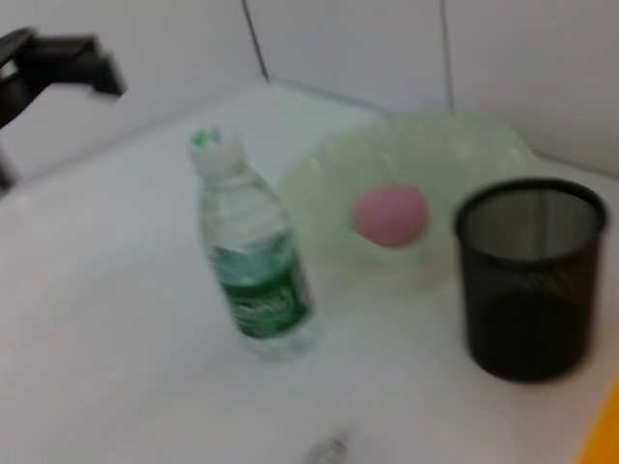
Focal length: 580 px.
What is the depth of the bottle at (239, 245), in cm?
37.6
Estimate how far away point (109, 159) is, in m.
0.800
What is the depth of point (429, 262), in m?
0.472
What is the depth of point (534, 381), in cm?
36.2
